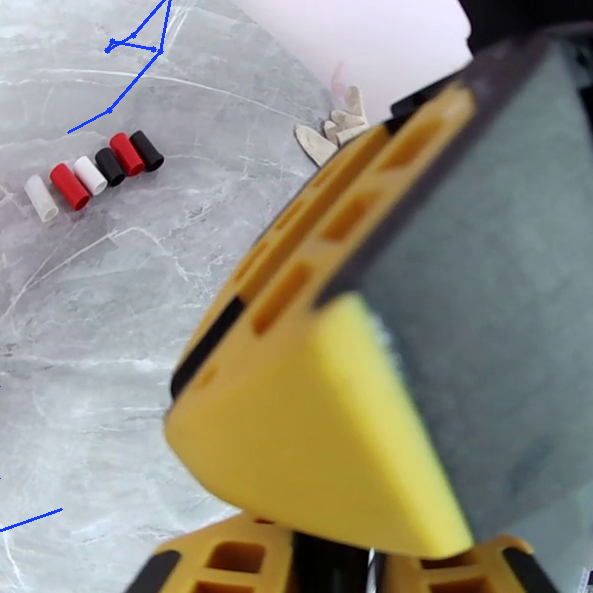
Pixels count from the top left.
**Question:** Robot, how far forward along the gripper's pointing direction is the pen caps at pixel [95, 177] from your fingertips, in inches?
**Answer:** 8.2 inches

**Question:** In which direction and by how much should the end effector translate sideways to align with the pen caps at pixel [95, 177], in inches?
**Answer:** 7.3 inches to the left

